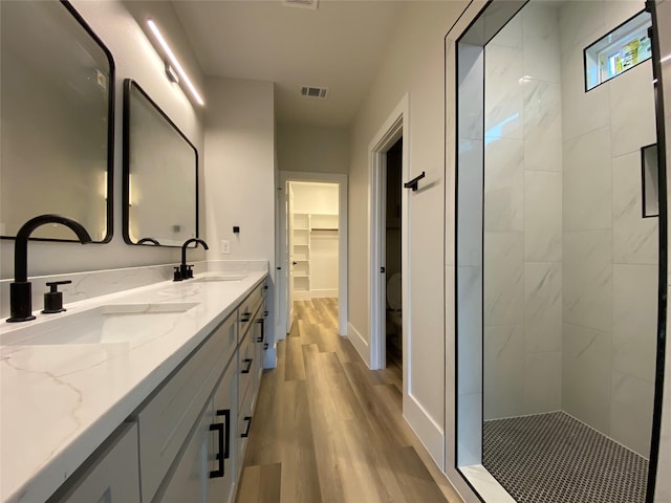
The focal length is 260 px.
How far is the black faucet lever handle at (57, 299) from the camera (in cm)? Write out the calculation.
Opposite edges: (57, 280), (57, 313)
Actual span: about 9.6 cm
Span in pixels = 313 - 280 = 33 px
Distance = focal length * actual span / span in pixels = 260 * 9.6 / 33 = 75.6 cm
